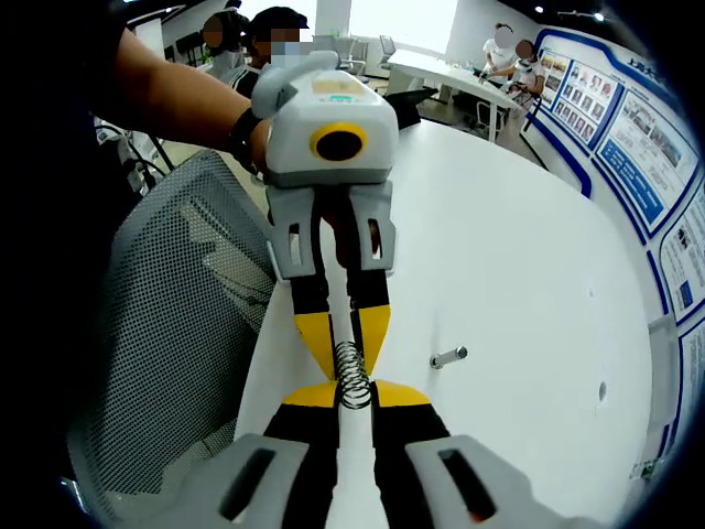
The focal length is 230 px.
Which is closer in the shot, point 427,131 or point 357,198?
point 357,198

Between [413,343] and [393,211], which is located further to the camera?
[393,211]

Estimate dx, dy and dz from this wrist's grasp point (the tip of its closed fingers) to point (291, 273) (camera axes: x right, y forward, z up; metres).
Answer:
(-0.043, 0.008, 0.061)

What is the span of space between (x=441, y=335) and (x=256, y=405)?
21.4 cm

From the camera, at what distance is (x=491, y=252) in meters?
0.32

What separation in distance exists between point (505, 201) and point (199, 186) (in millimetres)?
505

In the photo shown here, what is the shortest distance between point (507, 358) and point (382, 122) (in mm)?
289

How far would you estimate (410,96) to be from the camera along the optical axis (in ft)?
1.25

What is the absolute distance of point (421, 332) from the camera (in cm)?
24.8

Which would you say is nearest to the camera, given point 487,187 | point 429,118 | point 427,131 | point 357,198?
point 357,198

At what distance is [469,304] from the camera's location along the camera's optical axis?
269 mm

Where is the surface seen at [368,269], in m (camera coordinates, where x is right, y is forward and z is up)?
(0.007, 0.142, 0.002)

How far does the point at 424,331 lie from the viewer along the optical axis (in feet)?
0.81

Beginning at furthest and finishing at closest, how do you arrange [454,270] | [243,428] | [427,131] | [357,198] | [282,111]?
1. [427,131]
2. [454,270]
3. [243,428]
4. [357,198]
5. [282,111]

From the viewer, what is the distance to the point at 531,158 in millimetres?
2146

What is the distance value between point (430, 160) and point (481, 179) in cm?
12.0

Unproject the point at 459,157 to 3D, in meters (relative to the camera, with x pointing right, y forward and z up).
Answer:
(0.237, 0.452, 0.267)

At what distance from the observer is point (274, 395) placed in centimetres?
20.0

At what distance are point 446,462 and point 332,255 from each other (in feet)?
0.85

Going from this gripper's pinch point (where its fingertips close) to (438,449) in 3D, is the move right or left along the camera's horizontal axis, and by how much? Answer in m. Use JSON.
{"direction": "right", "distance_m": 0.019}

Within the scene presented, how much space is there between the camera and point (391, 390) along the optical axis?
9.7 cm

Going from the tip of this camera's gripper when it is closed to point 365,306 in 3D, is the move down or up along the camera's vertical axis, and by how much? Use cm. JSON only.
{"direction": "up", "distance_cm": 4.1}

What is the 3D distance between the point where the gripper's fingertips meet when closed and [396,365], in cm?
11.3

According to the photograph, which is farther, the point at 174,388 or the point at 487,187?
the point at 487,187

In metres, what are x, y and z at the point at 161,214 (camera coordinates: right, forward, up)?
(-0.170, 0.145, 0.051)

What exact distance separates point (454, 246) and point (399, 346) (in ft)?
0.55

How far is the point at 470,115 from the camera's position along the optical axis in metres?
1.69
